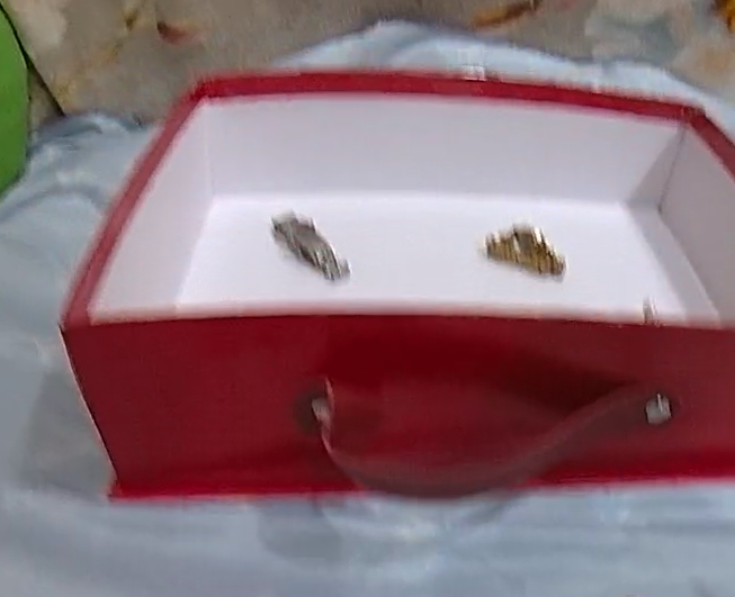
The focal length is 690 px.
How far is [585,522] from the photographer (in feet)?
0.86

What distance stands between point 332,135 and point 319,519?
264 mm

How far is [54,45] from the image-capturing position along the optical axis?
520 mm

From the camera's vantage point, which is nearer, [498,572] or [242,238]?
[498,572]

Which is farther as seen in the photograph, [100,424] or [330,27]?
[330,27]

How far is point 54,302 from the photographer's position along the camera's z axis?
0.39 meters

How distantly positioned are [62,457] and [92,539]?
0.05 m

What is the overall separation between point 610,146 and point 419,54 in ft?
0.59

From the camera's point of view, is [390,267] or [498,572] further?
[390,267]

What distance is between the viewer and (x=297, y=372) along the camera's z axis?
0.24 metres

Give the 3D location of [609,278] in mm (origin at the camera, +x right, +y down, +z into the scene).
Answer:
(146, -15, 406)

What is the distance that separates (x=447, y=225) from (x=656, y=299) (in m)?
0.14

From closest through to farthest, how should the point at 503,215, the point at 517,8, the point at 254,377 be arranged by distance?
the point at 254,377
the point at 503,215
the point at 517,8

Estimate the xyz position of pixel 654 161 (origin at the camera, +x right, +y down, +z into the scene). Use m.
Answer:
(0.192, -0.102, 0.450)

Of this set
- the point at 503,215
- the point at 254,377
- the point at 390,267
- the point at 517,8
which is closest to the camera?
the point at 254,377

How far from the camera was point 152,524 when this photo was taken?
0.874 ft

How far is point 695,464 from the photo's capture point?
27.9 centimetres

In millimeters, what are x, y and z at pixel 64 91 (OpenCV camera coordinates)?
(-273, -189, 551)

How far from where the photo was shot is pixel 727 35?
505 millimetres

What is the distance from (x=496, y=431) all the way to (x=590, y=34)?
1.340 feet

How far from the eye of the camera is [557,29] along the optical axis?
532 mm

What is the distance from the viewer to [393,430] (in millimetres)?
257

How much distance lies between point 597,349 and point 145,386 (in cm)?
16.4
